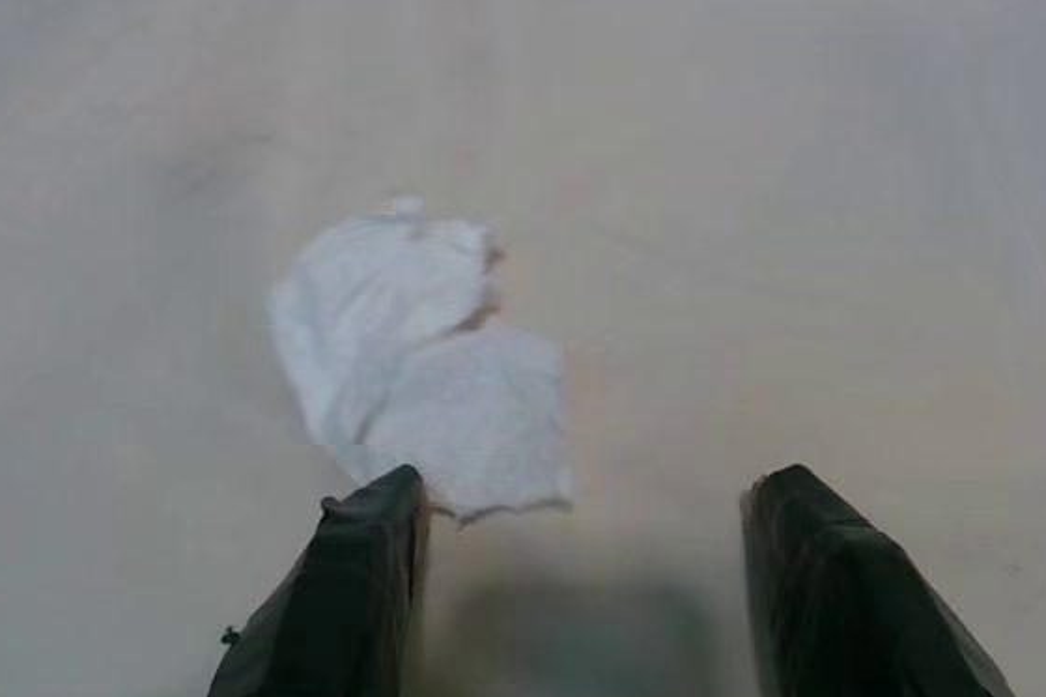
The tissue @ [413, 369] measures 3.8cm across.
The depth of the tissue @ [413, 369] is 11.9cm.
